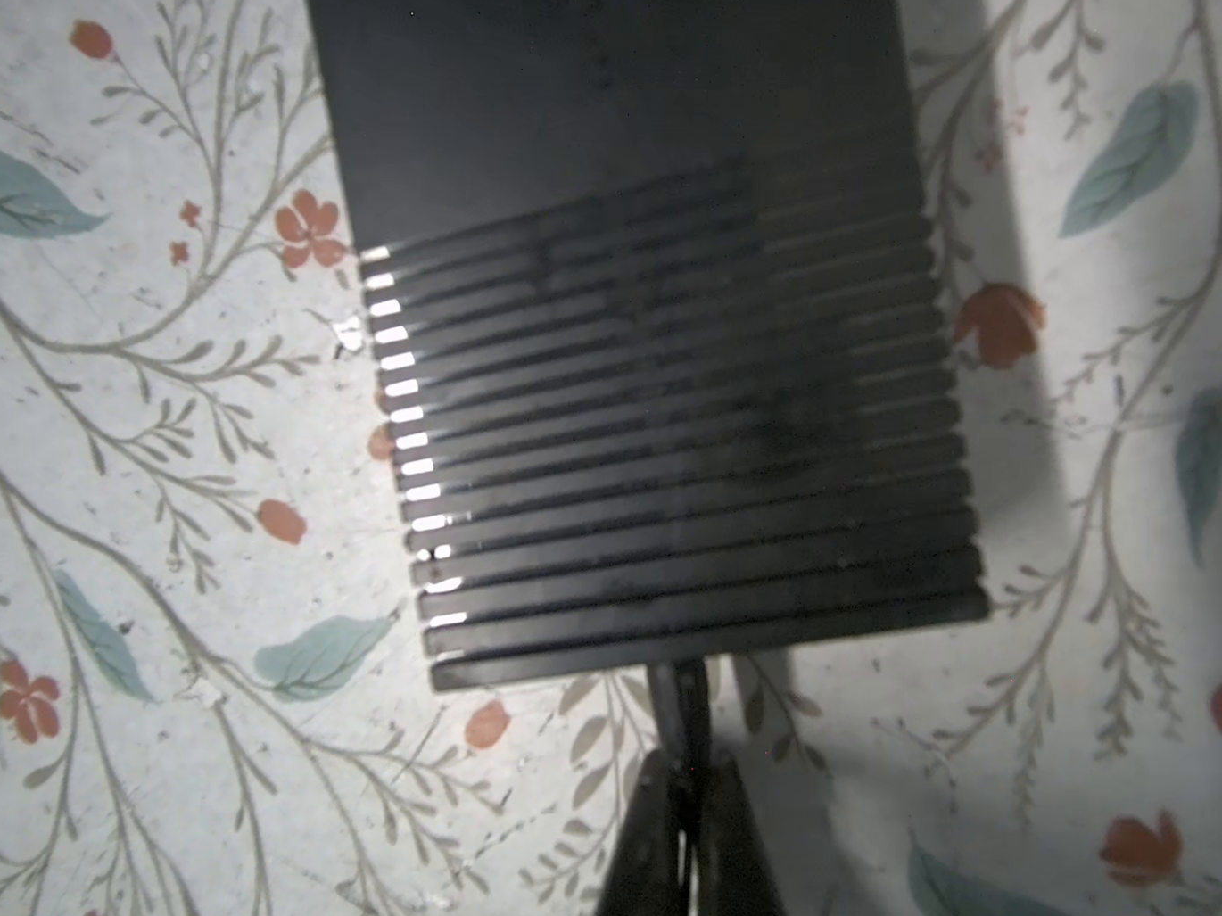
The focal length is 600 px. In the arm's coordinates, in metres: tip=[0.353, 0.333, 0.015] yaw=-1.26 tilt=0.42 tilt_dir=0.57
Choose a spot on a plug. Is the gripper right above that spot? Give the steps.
Plug: at (681, 697)
Spot straight below the gripper: (688, 763)
Gap right in the image ≈ 0.000 m
Gap up in the image ≈ 0.017 m
Image right, in the arm's axes = (cos(yaw), sin(yaw)) = (cos(-1.26), sin(-1.26)) = (0.306, -0.952)
Image up, in the arm's axes = (-sin(yaw), cos(yaw)) = (0.952, 0.306)
Move = gap right × image right + gap up × image up = 0.000 × (0.306, -0.952) + 0.017 × (0.952, 0.306) = (0.016, 0.005) m
Target = tip + move = (0.353, 0.333) + (0.016, 0.005) = (0.369, 0.338) m
Length of the move = √(0.016² + 0.005²) = 0.017 m
Lined up (within 0.02 m)? 0.017 < 0.02, so yes
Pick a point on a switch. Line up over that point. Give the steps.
Switch: at (625, 290)
Spot straight below the gripper: (688, 763)
Gap right in the image ≈ -0.004 m
Gap up in the image ≈ 0.069 m
Image right, in the arm's axes = (cos(yaw), sin(yaw)) = (cos(-1.26), sin(-1.26)) = (0.306, -0.952)
Image up, in the arm's axes = (-sin(yaw), cos(yaw)) = (0.952, 0.306)
Move = gap right × image right + gap up × image up = -0.004 × (0.306, -0.952) + 0.069 × (0.952, 0.306) = (0.064, 0.025) m
Target = tip + move = (0.353, 0.333) + (0.064, 0.025) = (0.417, 0.358) m
Length of the move = √(0.064² + 0.025²) = 0.069 m
Lined up already (within 0.02 m)? 0.069 ≥ 0.02, so no
